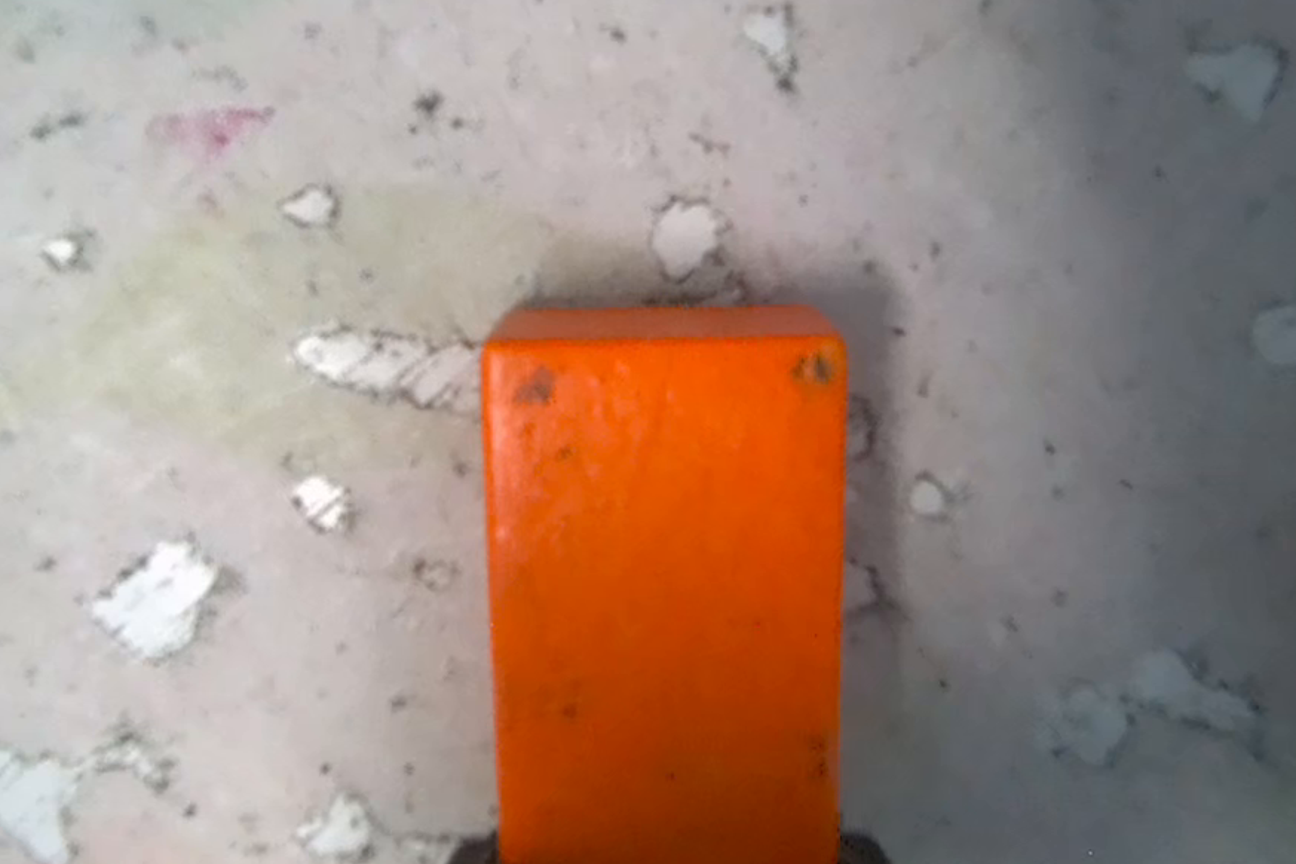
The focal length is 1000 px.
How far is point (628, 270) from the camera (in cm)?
9.1
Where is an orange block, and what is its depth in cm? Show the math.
Location: (664, 422)
Edges: (498, 737), (836, 737)
Size in the image = 836 - 498 = 338 px
Actual size ≈ 2.7 cm
Depth = focal length · actual size / size in the image = 1000 · 2.7 / 338 = 8.0 cm
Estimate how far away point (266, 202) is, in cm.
8.9
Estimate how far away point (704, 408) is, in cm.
7.6
